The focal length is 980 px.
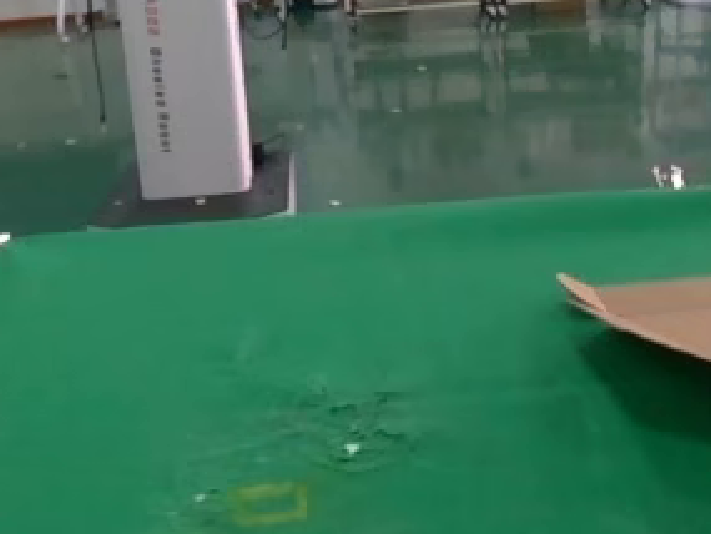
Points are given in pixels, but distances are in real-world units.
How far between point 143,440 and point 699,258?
1.560ft

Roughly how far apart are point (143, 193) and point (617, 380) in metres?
2.53

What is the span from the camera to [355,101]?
13.918ft

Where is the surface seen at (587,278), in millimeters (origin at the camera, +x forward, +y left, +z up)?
(789, -182, -7)

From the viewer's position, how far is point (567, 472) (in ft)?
1.80

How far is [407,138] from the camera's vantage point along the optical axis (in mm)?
3783

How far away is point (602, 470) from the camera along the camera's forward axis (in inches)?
21.65

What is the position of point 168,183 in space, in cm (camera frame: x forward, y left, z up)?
(298.9, 57.7, 25.9)

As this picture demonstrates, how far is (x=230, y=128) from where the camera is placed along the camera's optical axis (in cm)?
293.4

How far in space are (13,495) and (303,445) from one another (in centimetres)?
16.6

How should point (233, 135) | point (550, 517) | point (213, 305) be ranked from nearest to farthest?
1. point (550, 517)
2. point (213, 305)
3. point (233, 135)

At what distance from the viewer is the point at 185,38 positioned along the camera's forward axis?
2.75 metres

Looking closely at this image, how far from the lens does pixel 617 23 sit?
17.244 ft

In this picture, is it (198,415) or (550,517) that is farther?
(198,415)

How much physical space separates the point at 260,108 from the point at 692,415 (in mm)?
3820

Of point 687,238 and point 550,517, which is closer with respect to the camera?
point 550,517

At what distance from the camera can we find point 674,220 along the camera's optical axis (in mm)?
887

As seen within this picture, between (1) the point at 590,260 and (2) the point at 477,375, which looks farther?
(1) the point at 590,260

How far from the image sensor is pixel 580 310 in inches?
28.80

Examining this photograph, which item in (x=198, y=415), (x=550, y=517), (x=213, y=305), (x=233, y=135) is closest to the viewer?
(x=550, y=517)

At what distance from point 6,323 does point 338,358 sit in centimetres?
27.2

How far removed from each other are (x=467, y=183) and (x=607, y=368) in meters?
2.67

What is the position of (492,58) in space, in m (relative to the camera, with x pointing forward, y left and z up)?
(4.784, -0.674, 1.027)
